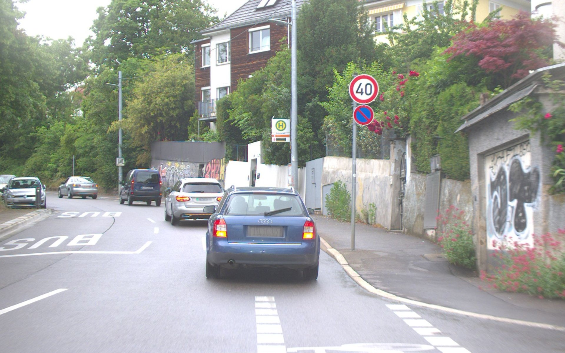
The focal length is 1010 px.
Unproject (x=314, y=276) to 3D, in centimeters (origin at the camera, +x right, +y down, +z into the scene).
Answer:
(50, 153, 1507)

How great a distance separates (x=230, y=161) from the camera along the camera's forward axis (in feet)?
178

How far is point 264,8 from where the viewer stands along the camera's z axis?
64.9 meters

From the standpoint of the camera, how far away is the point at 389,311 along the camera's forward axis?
38.6ft

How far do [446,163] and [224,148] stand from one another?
110 ft

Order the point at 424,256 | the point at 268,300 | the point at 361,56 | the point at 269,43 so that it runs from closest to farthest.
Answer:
the point at 268,300 < the point at 424,256 < the point at 361,56 < the point at 269,43

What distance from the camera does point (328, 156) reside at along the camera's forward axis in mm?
39586

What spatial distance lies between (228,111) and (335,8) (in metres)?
15.2

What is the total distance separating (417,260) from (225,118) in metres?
47.4

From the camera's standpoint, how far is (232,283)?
48.8ft

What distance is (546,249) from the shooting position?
46.5 feet

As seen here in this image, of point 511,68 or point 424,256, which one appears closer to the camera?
point 424,256

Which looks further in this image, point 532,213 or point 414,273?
point 414,273

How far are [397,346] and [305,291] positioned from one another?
5.01 m

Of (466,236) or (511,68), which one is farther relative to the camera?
(511,68)

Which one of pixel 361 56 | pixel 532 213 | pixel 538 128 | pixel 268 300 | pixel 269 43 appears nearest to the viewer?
pixel 268 300

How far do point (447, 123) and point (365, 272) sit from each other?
7.16 metres

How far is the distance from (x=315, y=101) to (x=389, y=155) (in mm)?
11245

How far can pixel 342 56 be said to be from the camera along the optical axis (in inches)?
1542

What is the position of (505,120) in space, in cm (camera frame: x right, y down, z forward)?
(367, -86, 1647)

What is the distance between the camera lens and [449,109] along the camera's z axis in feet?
70.0

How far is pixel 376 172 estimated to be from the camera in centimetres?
3001

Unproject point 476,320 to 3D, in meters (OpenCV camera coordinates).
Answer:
(2.13, 1.59, 10.93)
